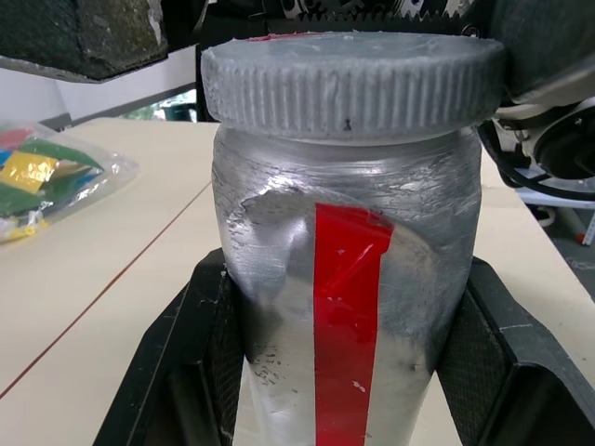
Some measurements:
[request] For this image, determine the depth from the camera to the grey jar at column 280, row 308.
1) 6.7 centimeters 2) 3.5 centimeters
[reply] 1
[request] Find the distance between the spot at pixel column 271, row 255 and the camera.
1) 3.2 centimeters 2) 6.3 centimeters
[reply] 2
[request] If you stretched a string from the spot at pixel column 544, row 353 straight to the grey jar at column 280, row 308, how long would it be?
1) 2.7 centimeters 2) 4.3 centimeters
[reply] 2
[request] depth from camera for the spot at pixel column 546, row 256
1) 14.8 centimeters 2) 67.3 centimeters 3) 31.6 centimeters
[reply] 3
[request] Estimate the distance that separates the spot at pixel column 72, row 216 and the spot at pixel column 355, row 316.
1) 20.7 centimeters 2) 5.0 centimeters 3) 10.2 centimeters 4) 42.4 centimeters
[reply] 4
